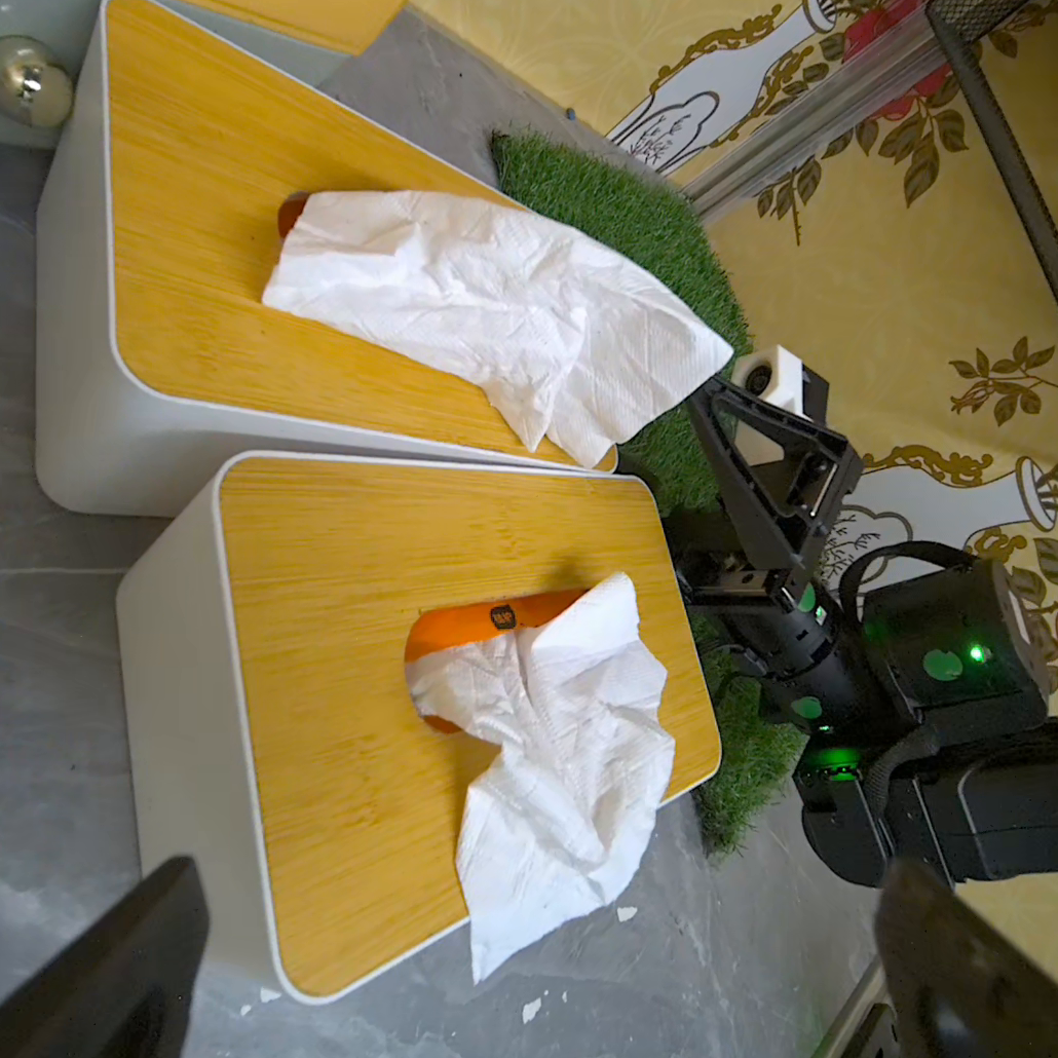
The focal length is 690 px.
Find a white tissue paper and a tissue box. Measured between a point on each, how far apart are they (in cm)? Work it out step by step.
White tissue paper: pixel (467, 285), depth ≈ 21.6 cm
Tissue box: pixel (296, 777), depth ≈ 16.8 cm
Difference in the image plane ≈ 13.2 cm
Depth difference = 21.6 - 16.8 = 4.8 cm
Straight-line distance = √(difference in the image plane² + depth difference²) = √(13.2² + 4.8²) = 14.0 cm
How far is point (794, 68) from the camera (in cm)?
70.4
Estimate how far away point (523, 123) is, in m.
0.555
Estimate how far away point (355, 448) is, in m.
0.222
